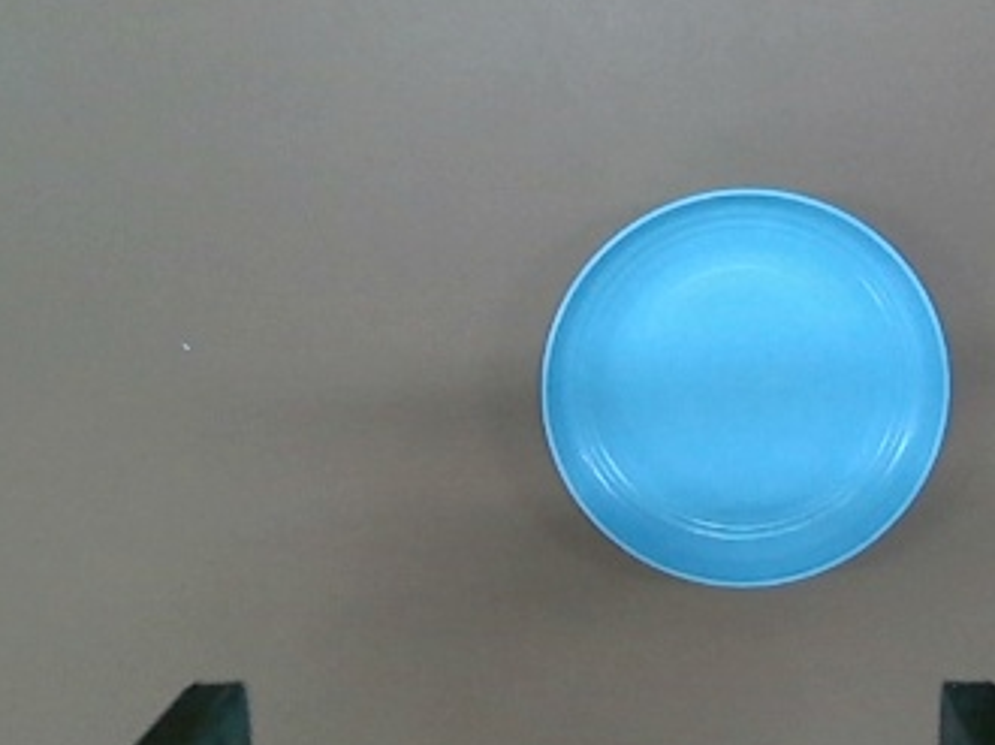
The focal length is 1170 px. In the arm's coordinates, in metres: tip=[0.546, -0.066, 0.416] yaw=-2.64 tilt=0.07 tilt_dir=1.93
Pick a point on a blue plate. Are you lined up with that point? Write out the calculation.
Blue plate: pixel (746, 372)
Where the gripper would land: (660, 261)
Gap right in the picture ≈ 0.042 m
Gap up in the picture ≈ -0.057 m
Picture right, in the arm's axes = (cos(yaw), sin(yaw)) = (cos(-2.64), sin(-2.64)) = (-0.877, -0.481)
Picture up, in the arm's axes = (-sin(yaw), cos(yaw)) = (0.481, -0.877)
Move = gap right * picture right + gap up * picture up = 0.042 * (-0.877, -0.481) + (-0.057) * (0.481, -0.877) = (-0.064, 0.030) m
New position = tip + move = (0.546, -0.066) + (-0.064, 0.030) = (0.482, -0.036) m
Length of the move = sqrt((-0.064)^2 + 0.030^2) = 0.071 m
Lined up (within 0.02 m)? 0.071 >= 0.02, so no
